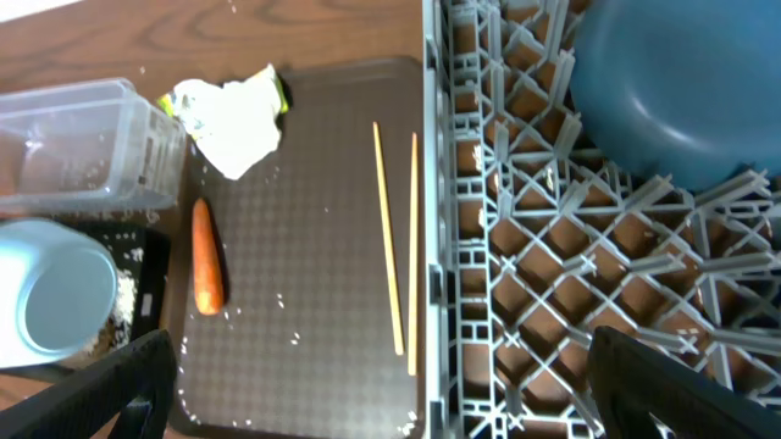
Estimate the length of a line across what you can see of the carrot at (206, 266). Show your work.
Physical span ≈ 13.4 cm
Edge pixels: (203, 199), (209, 313)
Span in pixels = √((209 - 203)² + (313 - 199)²) = 114 px
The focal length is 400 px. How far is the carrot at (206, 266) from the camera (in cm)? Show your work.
Distance from the camera = focal length · physical span / span in pixels = 400 · 13.4 / 114 = 47.0 cm
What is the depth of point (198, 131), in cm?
45.6
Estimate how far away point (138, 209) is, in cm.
49.5
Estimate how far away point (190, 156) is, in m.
0.495
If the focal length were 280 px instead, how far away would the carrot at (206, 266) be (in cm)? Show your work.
Distance from the camera = focal length · physical span / span in pixels = 280 · 13.4 / 114 = 32.9 cm
